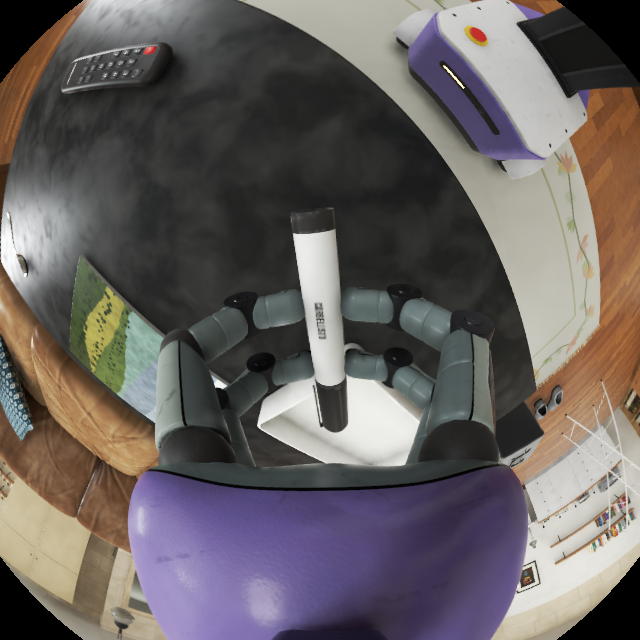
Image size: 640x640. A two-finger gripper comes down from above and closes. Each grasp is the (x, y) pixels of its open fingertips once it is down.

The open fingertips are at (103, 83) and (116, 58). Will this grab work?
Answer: No

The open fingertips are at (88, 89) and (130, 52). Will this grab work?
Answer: No

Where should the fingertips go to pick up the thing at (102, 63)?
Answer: [[97, 99], [123, 43]]

